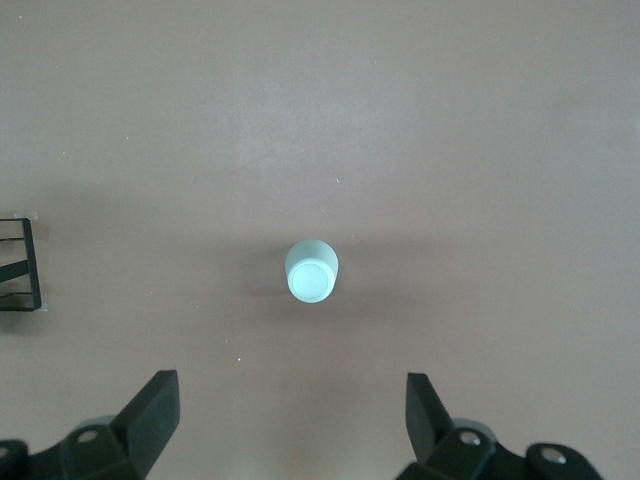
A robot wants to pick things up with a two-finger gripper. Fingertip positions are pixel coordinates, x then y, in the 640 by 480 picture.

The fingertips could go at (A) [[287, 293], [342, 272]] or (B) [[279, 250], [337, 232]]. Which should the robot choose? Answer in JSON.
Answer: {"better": "A", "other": "slips"}

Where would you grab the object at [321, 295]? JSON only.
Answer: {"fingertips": [[281, 270], [341, 271]]}

